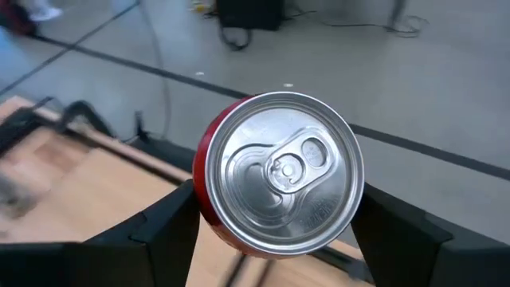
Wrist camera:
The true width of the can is six centimetres.
